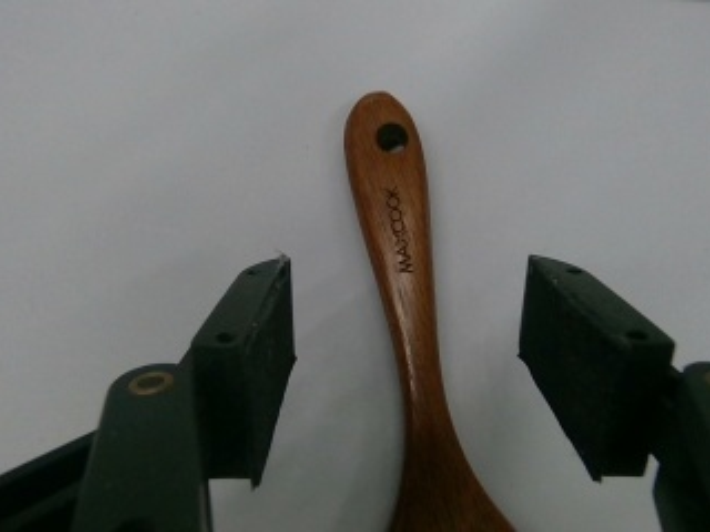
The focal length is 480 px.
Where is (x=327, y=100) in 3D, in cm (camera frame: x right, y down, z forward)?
(-0.9, -5.4, 15.7)

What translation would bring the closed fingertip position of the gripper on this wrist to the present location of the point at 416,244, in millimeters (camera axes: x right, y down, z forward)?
(6, -13, 19)

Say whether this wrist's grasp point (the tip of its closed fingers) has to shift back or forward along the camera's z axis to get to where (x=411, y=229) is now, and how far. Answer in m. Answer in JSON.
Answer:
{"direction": "forward", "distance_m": 0.020}

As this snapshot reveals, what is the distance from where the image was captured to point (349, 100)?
0.157 meters

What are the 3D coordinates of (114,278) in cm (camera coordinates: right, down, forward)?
(-7.3, 0.4, 14.7)

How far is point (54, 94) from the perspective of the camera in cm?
16.3

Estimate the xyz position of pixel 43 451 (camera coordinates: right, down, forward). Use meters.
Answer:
(-0.088, 0.052, 0.136)

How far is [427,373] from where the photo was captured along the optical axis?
0.412 feet

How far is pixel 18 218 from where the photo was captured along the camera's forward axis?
153mm

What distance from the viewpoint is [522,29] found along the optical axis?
0.160 metres

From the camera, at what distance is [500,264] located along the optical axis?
14.2cm

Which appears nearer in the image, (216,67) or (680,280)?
(680,280)

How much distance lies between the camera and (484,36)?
0.160 m

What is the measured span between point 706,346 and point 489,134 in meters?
0.088

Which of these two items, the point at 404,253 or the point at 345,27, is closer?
the point at 404,253

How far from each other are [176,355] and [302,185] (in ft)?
0.208

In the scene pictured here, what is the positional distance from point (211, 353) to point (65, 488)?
0.97 inches

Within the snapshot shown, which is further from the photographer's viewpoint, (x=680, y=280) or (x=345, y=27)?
(x=345, y=27)

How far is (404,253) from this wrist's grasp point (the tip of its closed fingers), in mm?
22

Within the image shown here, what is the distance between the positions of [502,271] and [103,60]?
151 mm

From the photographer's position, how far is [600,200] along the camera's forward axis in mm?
145

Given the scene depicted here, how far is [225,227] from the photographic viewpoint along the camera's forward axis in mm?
149

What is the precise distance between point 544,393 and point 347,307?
6.3 cm

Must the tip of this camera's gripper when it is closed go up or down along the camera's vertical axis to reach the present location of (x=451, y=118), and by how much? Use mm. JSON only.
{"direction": "up", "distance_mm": 55}

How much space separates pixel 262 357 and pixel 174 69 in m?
0.126
